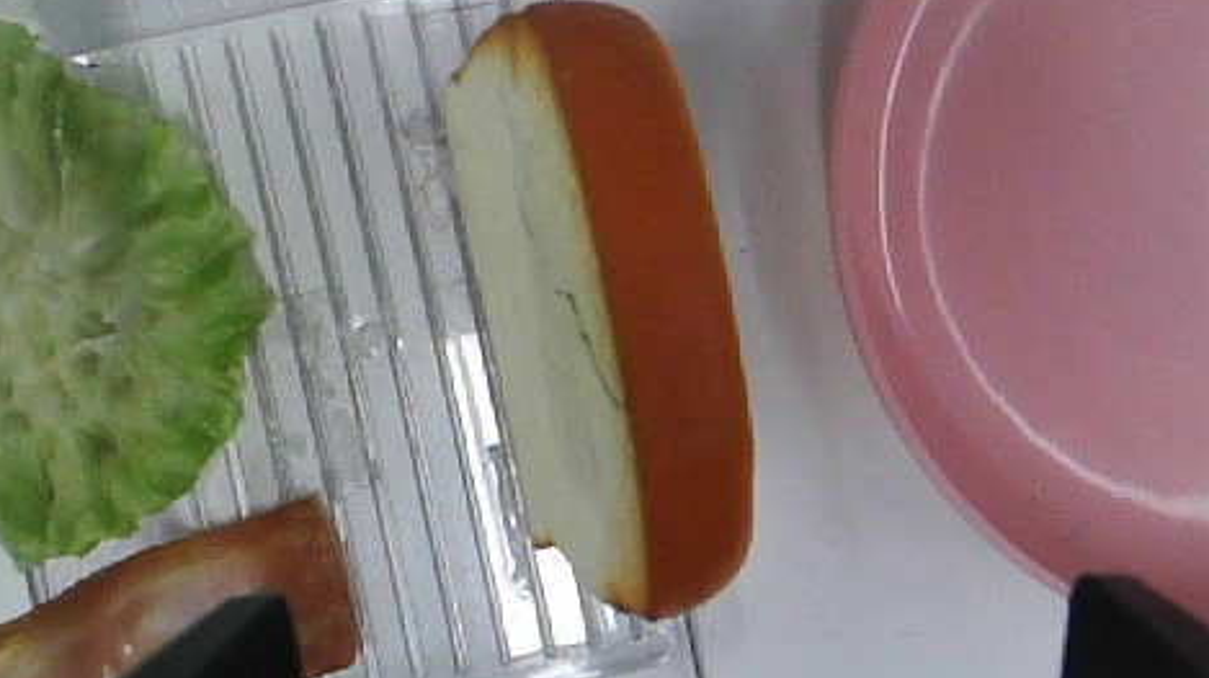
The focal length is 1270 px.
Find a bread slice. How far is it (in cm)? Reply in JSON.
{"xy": [570, 132], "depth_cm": 17.3}
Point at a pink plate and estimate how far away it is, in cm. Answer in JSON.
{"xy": [1169, 125], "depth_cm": 29.9}
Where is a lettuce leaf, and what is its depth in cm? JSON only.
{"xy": [73, 295], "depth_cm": 28.5}
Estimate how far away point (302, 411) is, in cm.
30.8
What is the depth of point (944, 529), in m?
0.311
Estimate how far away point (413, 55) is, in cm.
30.2
